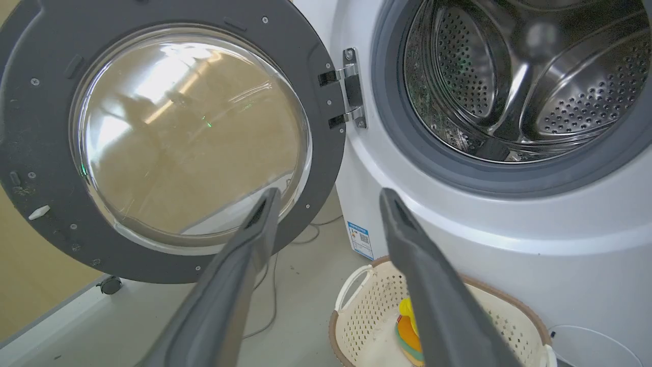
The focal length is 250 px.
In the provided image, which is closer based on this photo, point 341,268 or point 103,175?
point 103,175

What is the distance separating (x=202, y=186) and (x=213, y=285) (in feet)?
1.079

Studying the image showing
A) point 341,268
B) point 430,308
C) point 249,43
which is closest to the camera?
point 430,308

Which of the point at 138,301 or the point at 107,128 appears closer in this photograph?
the point at 107,128

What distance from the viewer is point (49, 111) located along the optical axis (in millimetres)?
259

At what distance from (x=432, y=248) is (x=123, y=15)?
1.238 ft

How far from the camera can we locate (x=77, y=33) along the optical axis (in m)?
0.250

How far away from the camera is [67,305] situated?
0.771m

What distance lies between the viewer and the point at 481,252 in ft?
1.331

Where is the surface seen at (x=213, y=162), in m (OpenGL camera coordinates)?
(-0.159, 0.028, -0.355)

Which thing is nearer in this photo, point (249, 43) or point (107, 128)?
point (107, 128)

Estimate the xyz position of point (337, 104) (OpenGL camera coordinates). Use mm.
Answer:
(22, 134, -426)

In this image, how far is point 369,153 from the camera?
1.654 feet

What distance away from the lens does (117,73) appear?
276mm

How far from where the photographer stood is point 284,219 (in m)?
0.444

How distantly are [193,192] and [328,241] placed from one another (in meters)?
0.550

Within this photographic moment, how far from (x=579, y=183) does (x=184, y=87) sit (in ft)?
1.620

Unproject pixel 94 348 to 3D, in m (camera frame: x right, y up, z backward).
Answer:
(-0.628, -0.453, -0.639)

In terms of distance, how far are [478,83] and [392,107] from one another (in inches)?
14.84

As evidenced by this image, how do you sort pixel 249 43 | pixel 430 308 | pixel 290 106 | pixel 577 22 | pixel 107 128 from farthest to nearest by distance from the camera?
pixel 577 22 → pixel 290 106 → pixel 249 43 → pixel 107 128 → pixel 430 308

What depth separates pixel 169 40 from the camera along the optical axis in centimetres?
28.8

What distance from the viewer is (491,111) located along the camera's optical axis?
2.096 ft

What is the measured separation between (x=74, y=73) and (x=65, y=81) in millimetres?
13
